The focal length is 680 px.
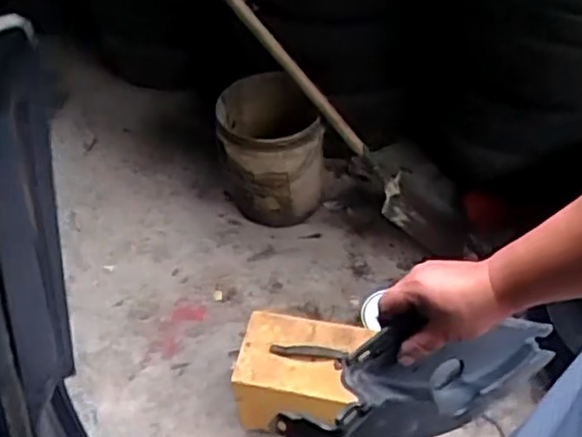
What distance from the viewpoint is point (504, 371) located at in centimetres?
75.4

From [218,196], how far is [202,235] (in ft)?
0.434

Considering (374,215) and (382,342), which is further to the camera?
(374,215)

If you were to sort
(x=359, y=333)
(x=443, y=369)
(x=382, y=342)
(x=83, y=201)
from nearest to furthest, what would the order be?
1. (x=382, y=342)
2. (x=443, y=369)
3. (x=359, y=333)
4. (x=83, y=201)

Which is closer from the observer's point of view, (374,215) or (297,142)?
(297,142)

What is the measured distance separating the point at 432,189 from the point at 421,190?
38 millimetres

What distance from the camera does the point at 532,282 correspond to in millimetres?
603

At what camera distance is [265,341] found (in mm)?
1486

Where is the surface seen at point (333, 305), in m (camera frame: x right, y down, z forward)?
(0.113, 0.233, 1.831)

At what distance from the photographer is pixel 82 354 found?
1.733 meters

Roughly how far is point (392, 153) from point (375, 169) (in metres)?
0.071

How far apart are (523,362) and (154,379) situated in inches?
44.63

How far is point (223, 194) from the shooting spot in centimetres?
205.9

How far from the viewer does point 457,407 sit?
0.728 m

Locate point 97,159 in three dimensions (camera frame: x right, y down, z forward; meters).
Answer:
(-0.583, -0.179, 2.050)

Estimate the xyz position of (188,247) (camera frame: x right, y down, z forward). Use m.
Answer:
(-0.297, 0.083, 1.988)

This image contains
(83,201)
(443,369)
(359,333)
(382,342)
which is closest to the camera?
(382,342)

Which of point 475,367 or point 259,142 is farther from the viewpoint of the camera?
point 259,142

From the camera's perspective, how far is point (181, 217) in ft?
6.660

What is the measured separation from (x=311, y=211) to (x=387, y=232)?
0.753 feet

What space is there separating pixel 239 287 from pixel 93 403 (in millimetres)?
470

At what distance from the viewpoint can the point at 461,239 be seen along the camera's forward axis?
201.1 cm

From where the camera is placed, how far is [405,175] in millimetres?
2031
